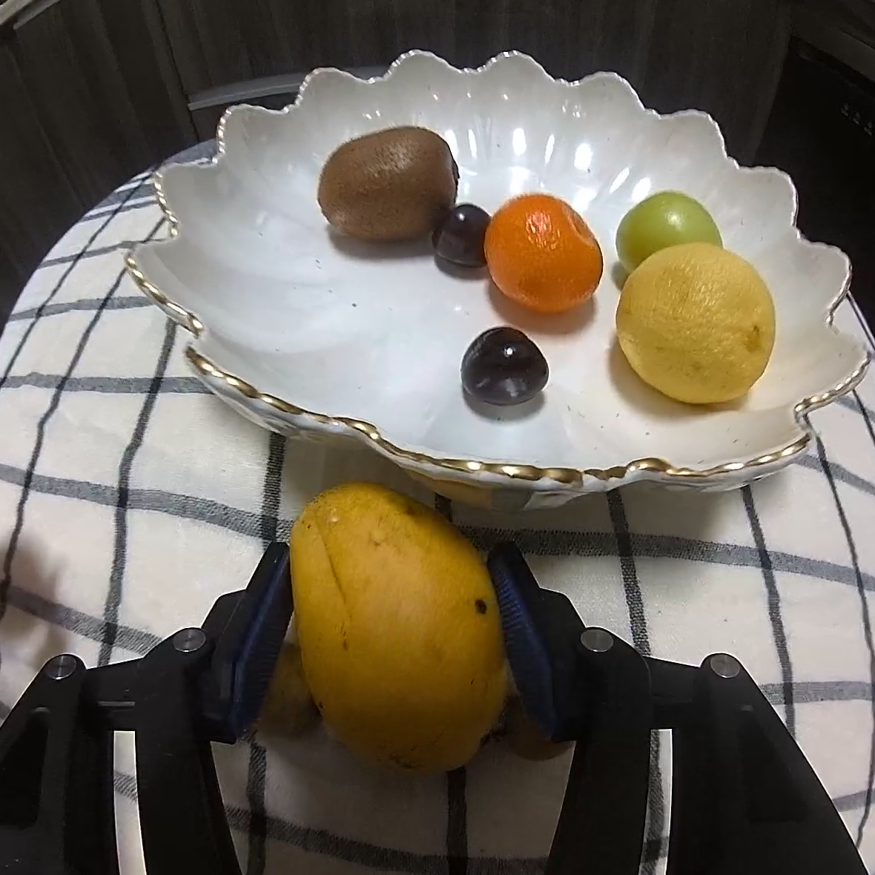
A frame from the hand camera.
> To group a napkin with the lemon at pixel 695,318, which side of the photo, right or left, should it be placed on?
Right.
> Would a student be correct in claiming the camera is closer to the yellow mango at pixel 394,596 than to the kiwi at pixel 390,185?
Yes.
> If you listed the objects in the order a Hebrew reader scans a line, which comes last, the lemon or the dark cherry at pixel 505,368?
The dark cherry.
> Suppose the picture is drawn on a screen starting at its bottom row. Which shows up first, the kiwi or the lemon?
The lemon.
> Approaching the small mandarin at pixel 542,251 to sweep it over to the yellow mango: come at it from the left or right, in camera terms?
Right.
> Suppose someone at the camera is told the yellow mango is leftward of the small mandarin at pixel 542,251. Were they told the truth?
Yes.
